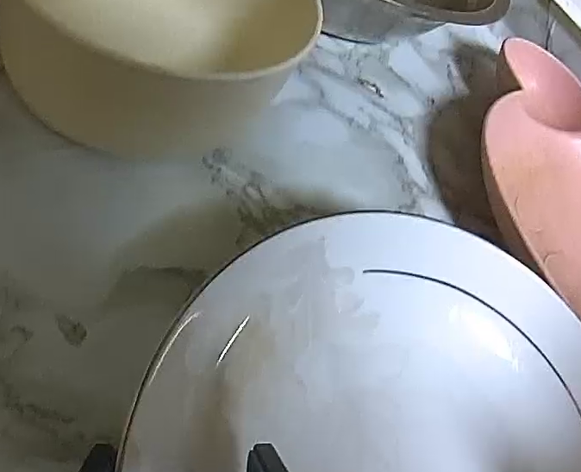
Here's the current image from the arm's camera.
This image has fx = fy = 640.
So how far away from us is the spot at pixel (x=403, y=135) in this picture? Roughly is fine. Reply in plain English.
Estimated at 12 inches.
How far away from the viewer does the spot at pixel (x=367, y=35) sit? Roughly is fine. Reply in plain English.
Depth: 12 inches.
Estimate how far from the lens the spot at pixel (x=60, y=428) is. Roughly is fine. Reply in plain English.
I'd say 7 inches.
Does the spot at pixel (x=322, y=136) or the spot at pixel (x=296, y=399) sit farther from the camera? Reply in plain English.
The spot at pixel (x=322, y=136) is further away.
Can you tell how far the large white plate @ (x=407, y=387) is from the camera? Roughly is fine. Reply in plain English.
The camera is 8 inches from the large white plate @ (x=407, y=387).
Tell which is farther away: the spot at pixel (x=578, y=191) or the spot at pixel (x=129, y=356). Reply in plain English.
Farther: the spot at pixel (x=578, y=191)
